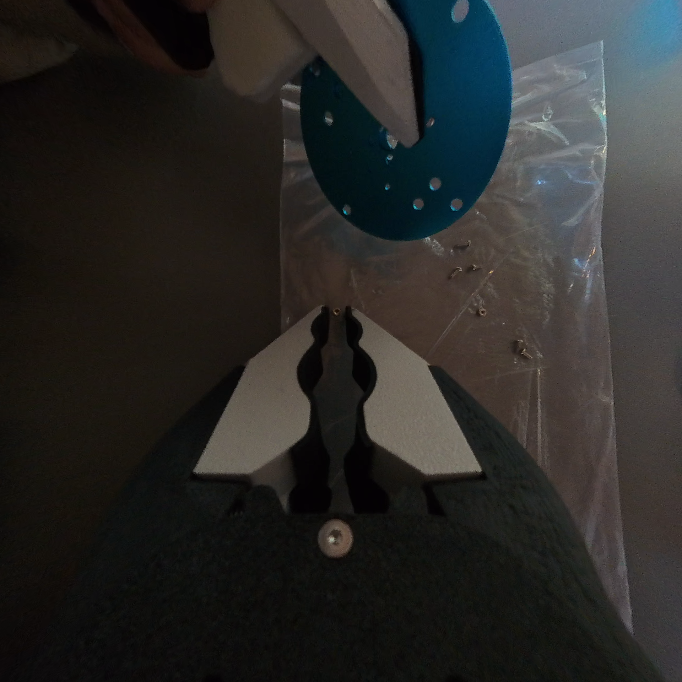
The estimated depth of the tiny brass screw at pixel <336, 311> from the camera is 0.154 meters.
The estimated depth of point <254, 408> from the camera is 0.080 meters.
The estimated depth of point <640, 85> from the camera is 0.176 meters.
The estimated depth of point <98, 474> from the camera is 0.140 meters.
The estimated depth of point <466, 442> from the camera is 0.070 meters.
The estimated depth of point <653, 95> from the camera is 0.176 meters.
